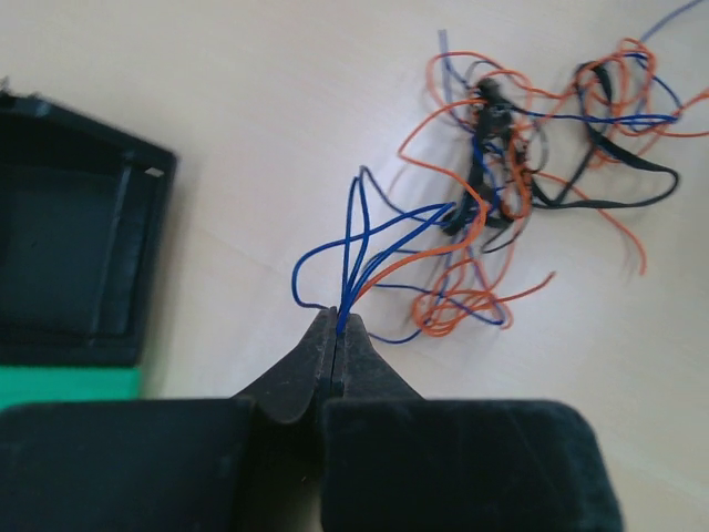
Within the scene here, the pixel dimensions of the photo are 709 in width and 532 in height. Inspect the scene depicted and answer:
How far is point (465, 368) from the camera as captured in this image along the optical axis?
0.839 feet

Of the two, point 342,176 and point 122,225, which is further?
point 342,176

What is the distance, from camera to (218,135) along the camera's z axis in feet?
0.895

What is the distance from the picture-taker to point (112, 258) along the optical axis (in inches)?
8.67

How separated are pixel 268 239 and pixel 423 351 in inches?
4.54

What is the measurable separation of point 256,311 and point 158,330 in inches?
2.36

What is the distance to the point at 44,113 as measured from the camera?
19.4cm

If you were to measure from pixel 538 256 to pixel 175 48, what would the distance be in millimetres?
267

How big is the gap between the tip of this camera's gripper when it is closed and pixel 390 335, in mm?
114

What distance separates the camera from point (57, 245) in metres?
0.263

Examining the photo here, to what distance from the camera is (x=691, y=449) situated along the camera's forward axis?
24.9 cm

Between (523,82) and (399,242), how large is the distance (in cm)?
13.1

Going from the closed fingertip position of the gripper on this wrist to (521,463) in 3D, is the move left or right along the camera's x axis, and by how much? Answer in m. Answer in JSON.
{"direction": "right", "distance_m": 0.018}

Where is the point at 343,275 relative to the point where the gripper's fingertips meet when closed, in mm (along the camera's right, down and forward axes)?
(-2, -14, 104)

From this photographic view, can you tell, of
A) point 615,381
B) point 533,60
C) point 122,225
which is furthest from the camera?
point 533,60

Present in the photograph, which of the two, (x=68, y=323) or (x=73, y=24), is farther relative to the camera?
(x=73, y=24)

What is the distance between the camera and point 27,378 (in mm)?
192

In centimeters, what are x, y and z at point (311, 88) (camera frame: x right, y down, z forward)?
(-2.9, -11.7, 27.6)

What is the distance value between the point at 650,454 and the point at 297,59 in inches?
12.68

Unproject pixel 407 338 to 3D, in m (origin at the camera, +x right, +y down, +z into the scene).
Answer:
(0.029, 0.039, 0.257)

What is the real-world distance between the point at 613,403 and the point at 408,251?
0.150 metres

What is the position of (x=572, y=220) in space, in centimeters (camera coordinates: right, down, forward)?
(13.2, -3.2, 26.5)

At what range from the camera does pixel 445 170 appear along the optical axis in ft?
0.882

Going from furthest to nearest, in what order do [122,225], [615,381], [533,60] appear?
[533,60], [615,381], [122,225]

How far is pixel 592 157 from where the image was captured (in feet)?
0.882

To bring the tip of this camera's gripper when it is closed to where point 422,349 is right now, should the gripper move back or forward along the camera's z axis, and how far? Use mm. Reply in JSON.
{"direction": "forward", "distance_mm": 108}
